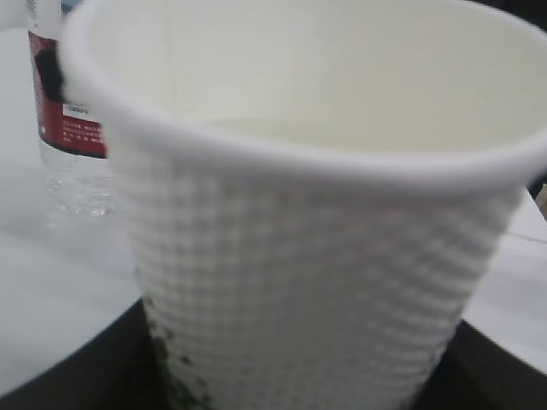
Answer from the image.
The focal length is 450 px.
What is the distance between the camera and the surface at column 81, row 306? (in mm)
220 mm.
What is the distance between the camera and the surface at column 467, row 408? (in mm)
72 mm.
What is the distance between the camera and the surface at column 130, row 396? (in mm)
75 mm.
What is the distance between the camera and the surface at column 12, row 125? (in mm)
342 mm.
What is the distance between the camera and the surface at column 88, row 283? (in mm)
231 mm.
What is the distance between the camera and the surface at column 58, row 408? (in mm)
61 mm.
